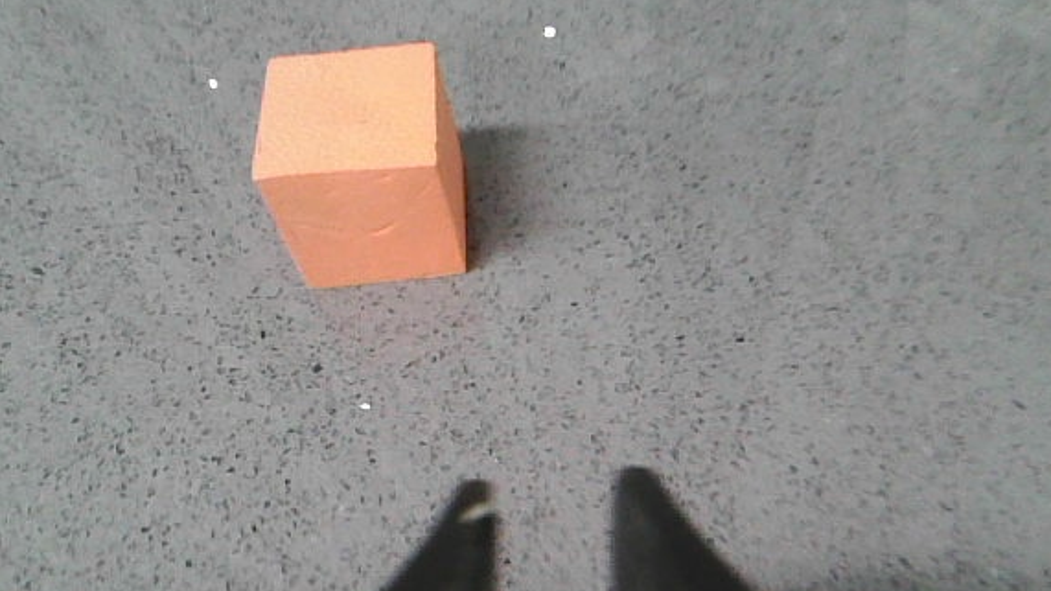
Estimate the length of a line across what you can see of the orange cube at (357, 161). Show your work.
Real span ≈ 8.4 cm
Endpoints: (346, 50), (371, 283)
Span in pixels = √((371 − 346)² + (283 − 50)²) = 234 px
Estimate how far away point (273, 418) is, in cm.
31.1
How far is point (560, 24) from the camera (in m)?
0.419
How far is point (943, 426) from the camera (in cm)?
29.1
